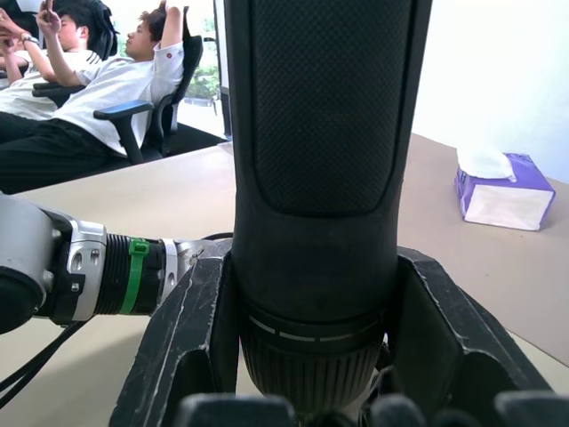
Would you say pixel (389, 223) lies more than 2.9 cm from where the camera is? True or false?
true

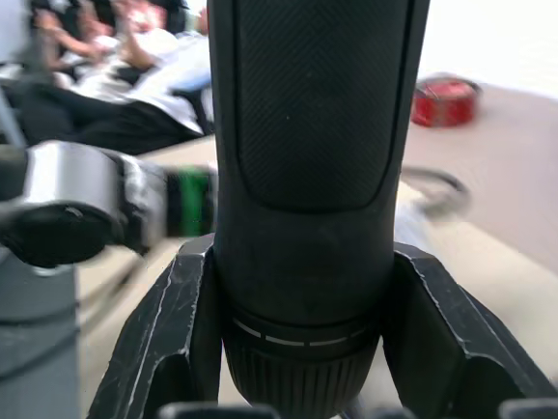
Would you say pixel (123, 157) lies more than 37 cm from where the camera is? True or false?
false

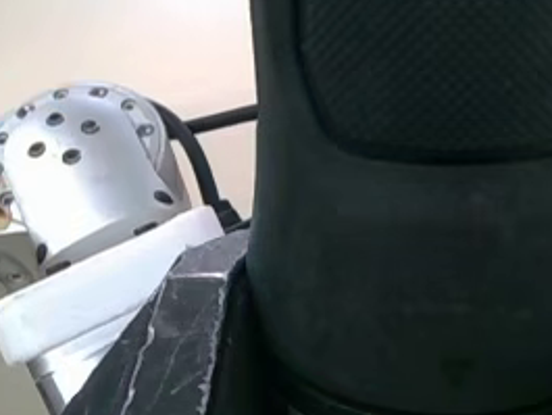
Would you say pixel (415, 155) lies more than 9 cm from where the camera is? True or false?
false

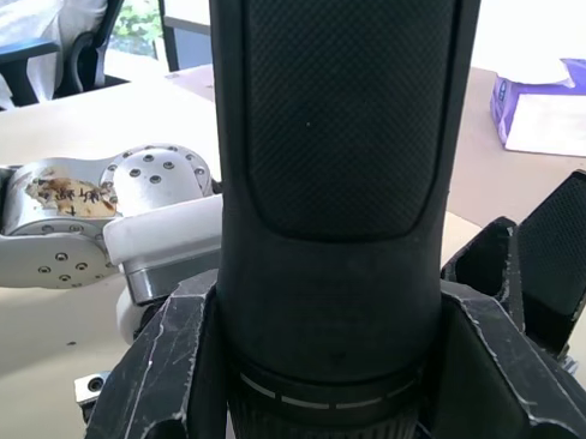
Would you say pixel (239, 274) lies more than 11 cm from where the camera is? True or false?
false

